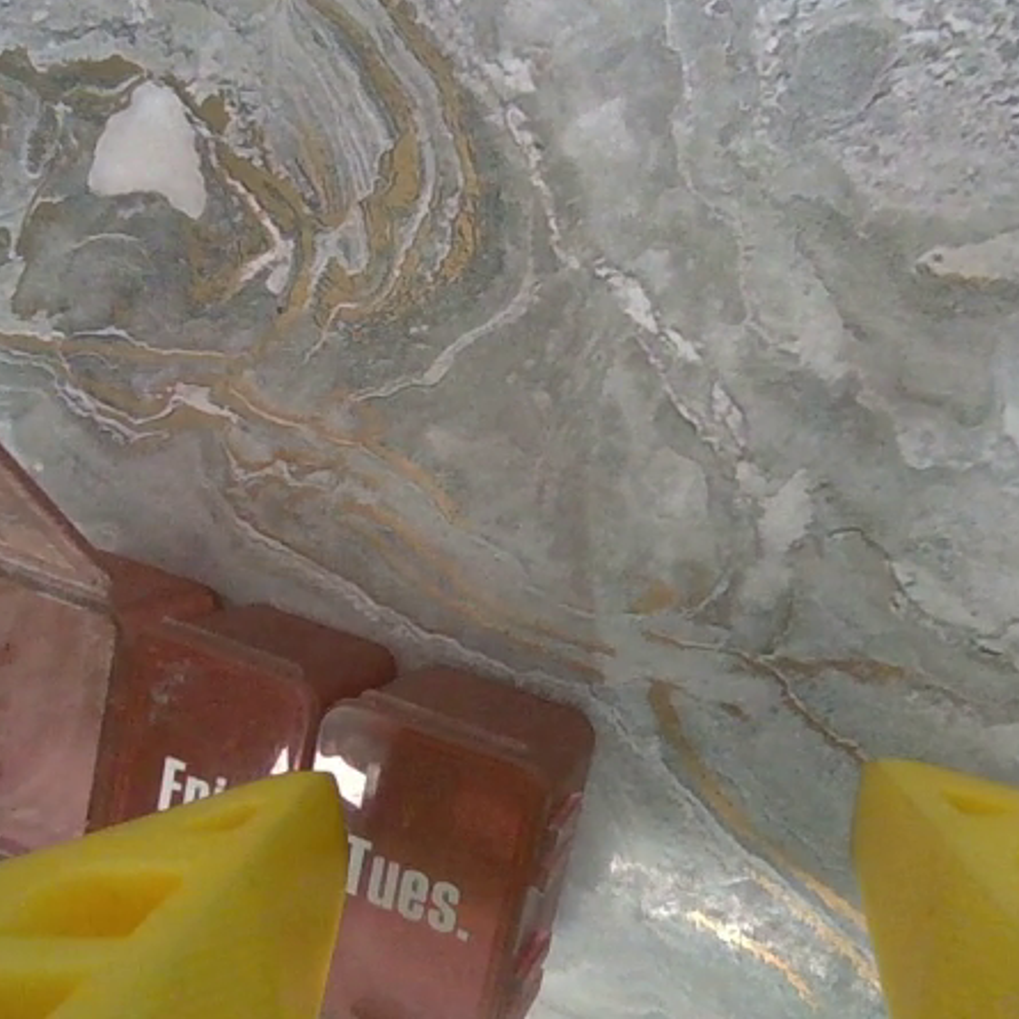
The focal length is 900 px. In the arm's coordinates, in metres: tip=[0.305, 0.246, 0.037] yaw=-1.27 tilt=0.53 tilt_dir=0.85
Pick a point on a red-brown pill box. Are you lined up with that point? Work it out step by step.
Red-brown pill box: at (106, 681)
Where the gripper would land: (647, 749)
Offset right in the picture: about -0.063 m
Offset up in the picture: about 0.010 m
Picture right, in the arm's axes = (cos(yaw), sin(yaw)) = (cos(-1.27), sin(-1.27)) = (0.296, -0.955)
Picture up, in the arm's axes = (-sin(yaw), cos(yaw)) = (0.955, 0.296)
Move = offset right * picture right + offset up * picture up = -0.063 * (0.296, -0.955) + 0.010 * (0.955, 0.296) = (-0.009, 0.063) m
Target = tip + move = (0.305, 0.246) + (-0.009, 0.063) = (0.296, 0.309) m
Distance to move = sqrt((-0.009)^2 + 0.063^2) = 0.064 m
Lined up (within 0.02 m)? 0.064 >= 0.02, so no
